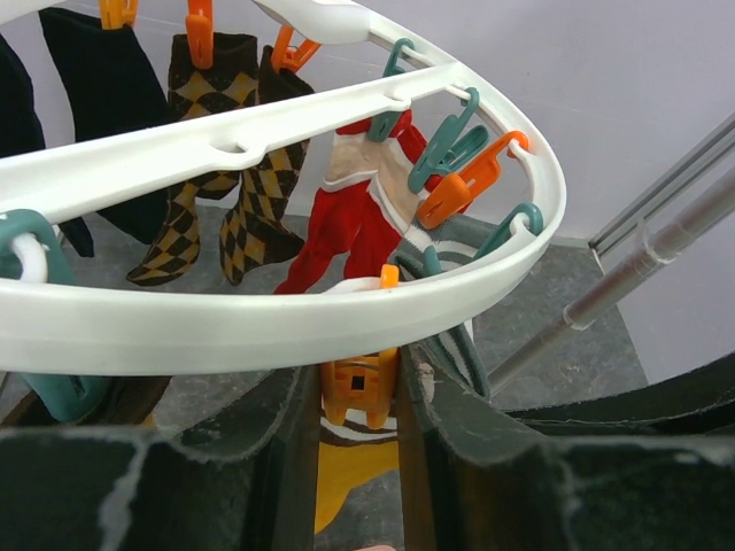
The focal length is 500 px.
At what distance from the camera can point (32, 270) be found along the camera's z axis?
0.096 m

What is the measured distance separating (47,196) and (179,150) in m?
0.036

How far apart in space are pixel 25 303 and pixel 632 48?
0.676 m

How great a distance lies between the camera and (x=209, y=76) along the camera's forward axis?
37.3 centimetres

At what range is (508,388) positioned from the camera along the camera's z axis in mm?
668

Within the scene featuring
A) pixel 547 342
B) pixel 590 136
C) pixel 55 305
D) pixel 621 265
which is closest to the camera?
pixel 55 305

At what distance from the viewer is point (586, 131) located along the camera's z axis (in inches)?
26.74

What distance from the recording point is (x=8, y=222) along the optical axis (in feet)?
0.323

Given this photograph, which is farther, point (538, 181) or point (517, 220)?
point (538, 181)

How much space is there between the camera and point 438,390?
9.5 cm

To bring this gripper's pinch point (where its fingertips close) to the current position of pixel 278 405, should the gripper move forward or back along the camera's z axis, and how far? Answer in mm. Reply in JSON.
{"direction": "back", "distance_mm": 62}

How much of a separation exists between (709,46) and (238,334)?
2.334 feet

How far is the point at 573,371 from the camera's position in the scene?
2.351 feet

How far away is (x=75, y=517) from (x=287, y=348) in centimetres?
7.8

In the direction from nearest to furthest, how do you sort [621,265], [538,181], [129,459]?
[129,459], [538,181], [621,265]

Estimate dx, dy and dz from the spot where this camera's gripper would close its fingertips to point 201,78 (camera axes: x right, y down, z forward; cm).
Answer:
(-12.3, -16.7, 22.2)

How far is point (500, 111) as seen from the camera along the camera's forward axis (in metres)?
0.243

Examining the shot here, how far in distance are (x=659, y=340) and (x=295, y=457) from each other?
0.840m

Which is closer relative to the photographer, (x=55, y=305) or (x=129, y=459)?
(x=129, y=459)

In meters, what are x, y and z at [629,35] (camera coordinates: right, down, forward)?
(0.301, -0.276, 0.566)

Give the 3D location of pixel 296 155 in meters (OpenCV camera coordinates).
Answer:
(-0.057, -0.097, 0.403)

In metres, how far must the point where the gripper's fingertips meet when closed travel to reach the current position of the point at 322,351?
0.038

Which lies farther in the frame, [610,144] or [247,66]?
[610,144]

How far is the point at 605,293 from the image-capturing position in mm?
378

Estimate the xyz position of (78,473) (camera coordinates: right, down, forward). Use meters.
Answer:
(-0.019, 0.013, 0.032)

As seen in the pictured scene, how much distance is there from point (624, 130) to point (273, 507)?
2.480 feet

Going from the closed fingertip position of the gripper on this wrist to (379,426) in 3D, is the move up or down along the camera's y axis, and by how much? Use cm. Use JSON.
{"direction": "down", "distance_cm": 2.6}
